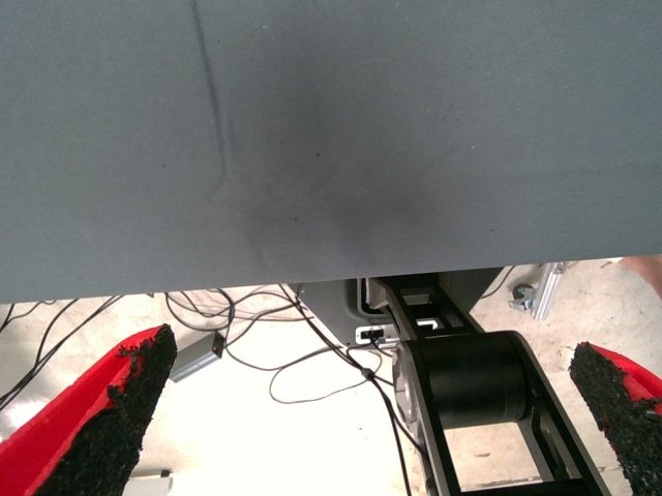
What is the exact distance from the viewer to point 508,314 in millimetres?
1412

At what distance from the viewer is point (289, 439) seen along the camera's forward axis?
170.9cm

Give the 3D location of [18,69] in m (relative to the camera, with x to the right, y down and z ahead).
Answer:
(-0.133, -0.076, 0.166)

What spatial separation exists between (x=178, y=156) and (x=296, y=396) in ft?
4.945

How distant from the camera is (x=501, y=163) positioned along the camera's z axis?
0.211 metres

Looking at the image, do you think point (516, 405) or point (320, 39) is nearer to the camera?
point (320, 39)

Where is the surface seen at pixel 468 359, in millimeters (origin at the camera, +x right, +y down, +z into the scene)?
(166, 137, 513)

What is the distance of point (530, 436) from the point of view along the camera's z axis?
497mm

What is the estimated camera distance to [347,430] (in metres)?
1.707

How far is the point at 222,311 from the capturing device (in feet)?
4.348

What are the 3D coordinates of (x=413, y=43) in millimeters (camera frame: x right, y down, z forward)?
(33, -92, 176)

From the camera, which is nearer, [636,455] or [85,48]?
[636,455]

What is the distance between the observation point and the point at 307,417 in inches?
64.68

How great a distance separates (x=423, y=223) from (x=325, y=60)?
0.327ft

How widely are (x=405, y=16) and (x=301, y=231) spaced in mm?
114

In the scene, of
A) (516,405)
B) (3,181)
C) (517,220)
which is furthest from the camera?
(516,405)

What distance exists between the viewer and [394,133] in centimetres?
19.7

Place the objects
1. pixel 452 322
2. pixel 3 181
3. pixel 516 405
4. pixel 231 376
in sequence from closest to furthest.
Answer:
pixel 3 181, pixel 516 405, pixel 452 322, pixel 231 376

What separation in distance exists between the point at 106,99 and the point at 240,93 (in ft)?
0.192

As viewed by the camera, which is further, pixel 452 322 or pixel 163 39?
pixel 452 322

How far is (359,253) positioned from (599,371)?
154 mm

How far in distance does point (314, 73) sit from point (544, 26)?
10.5cm

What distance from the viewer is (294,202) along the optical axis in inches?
8.27
